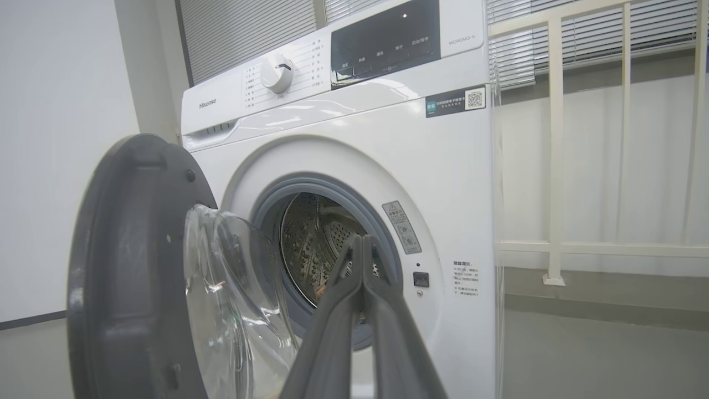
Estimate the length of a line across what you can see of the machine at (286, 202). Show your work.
Physical size ~ 34.5 cm
Opposite edges: (151, 205), (492, 198)
Size in the image = sqrt((492 - 151)**2 + (205 - 198)**2) = 341 px
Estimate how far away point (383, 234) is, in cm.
41.0
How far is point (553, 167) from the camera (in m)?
1.019
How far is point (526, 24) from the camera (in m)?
0.921
